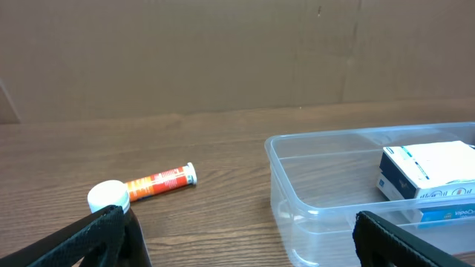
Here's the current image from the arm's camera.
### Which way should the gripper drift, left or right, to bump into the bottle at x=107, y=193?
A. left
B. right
A.

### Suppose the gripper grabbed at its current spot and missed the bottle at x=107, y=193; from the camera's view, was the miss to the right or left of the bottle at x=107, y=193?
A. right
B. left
A.

